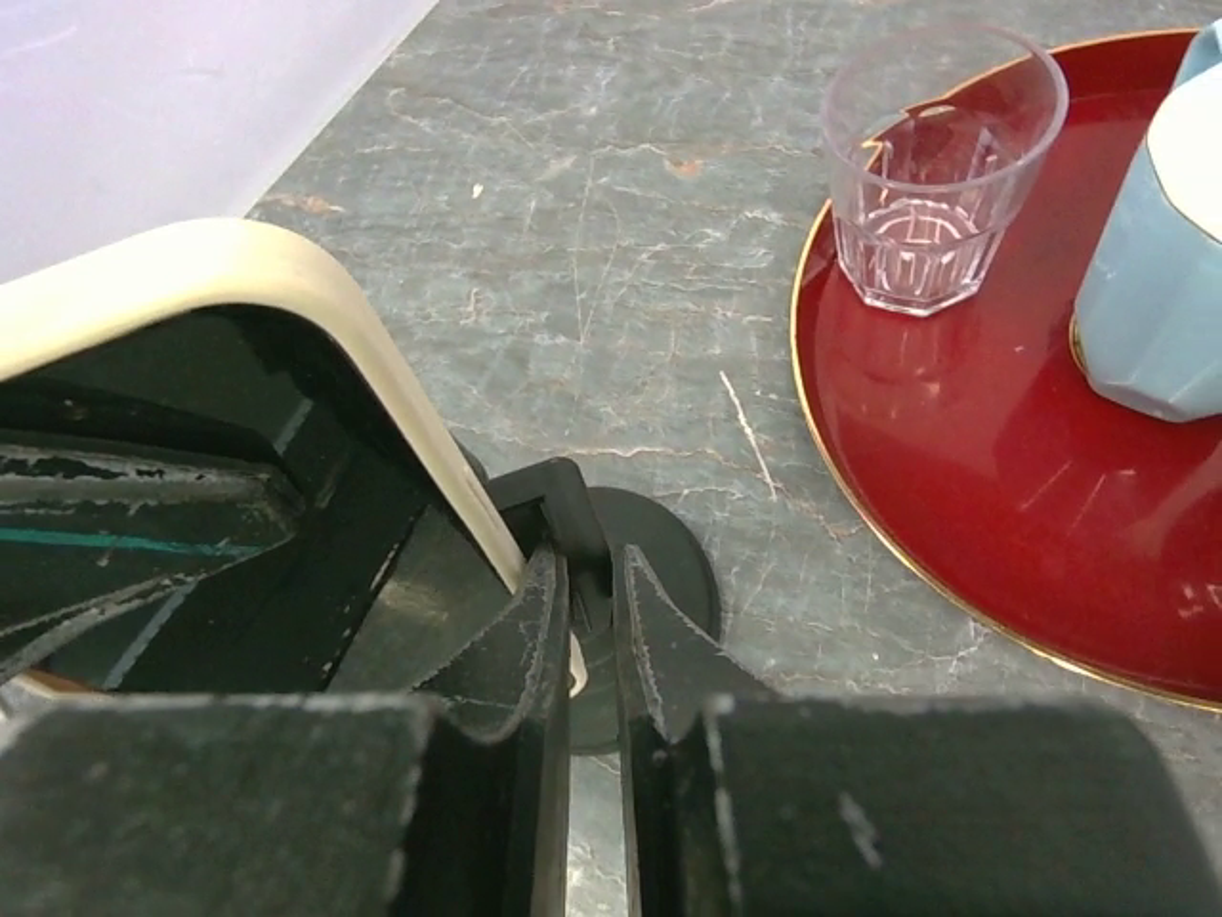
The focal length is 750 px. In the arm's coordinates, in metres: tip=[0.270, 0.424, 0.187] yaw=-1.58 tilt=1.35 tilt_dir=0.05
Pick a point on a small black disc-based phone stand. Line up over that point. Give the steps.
Small black disc-based phone stand: at (545, 501)
Going straight down, the gripper lands at: (597, 564)
Gap right in the image: about -0.006 m
Gap up in the image: about 0.009 m
Image right, in the arm's axes = (cos(yaw), sin(yaw)) = (cos(-1.58), sin(-1.58)) = (-0.009, -1.000)
Image up, in the arm's axes = (-sin(yaw), cos(yaw)) = (1.000, -0.009)
Move = gap right * image right + gap up * image up = -0.006 * (-0.009, -1.000) + 0.009 * (1.000, -0.009) = (0.009, 0.006) m
New position = tip + move = (0.270, 0.424) + (0.009, 0.006) = (0.279, 0.430) m
Length of the move = sqrt(0.009^2 + 0.006^2) = 0.011 m
Already lined up (within 0.02 m)? 0.011 < 0.02, so yes
